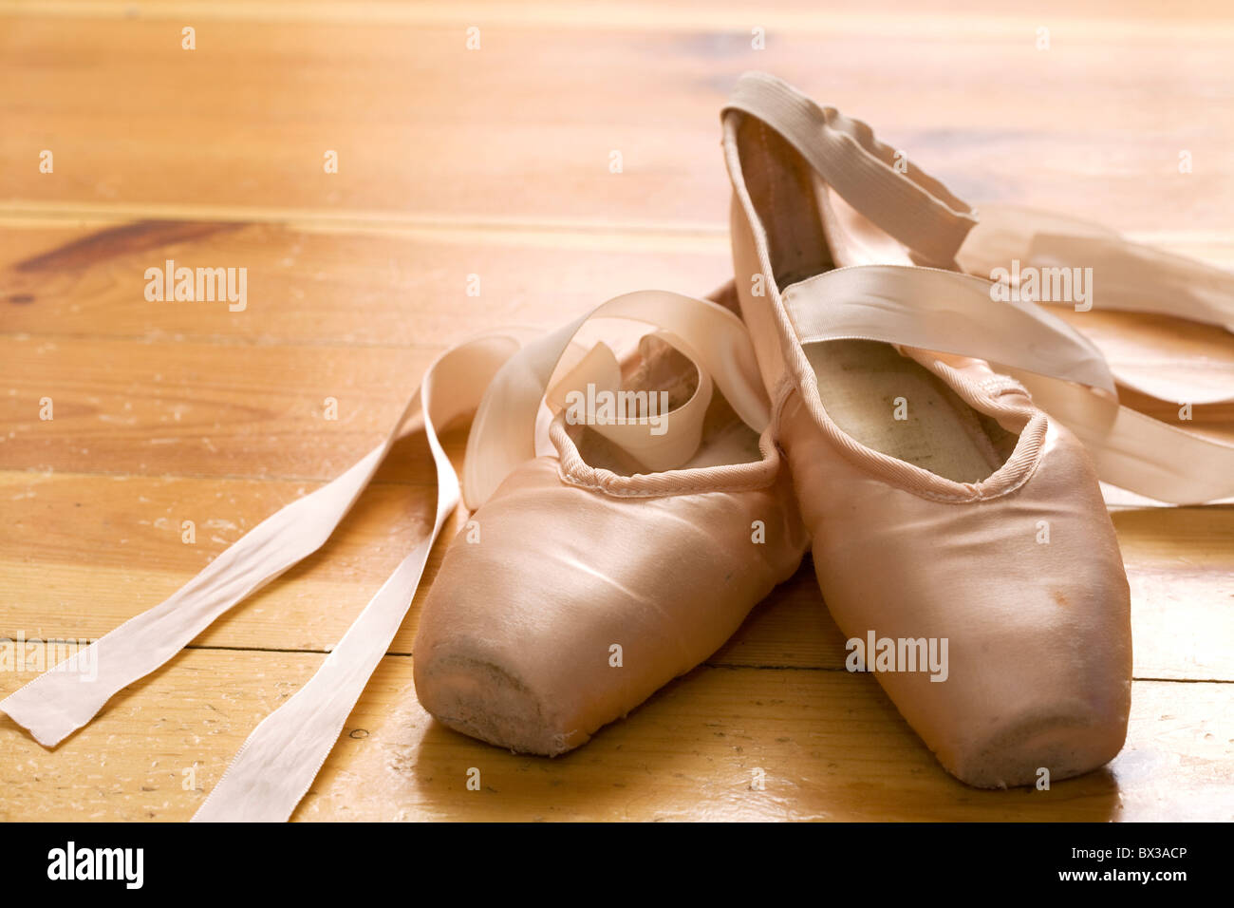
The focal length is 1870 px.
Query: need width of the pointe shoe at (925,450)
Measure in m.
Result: roughly 0.075 meters
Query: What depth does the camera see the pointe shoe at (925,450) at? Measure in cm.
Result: roughly 45.2 centimeters
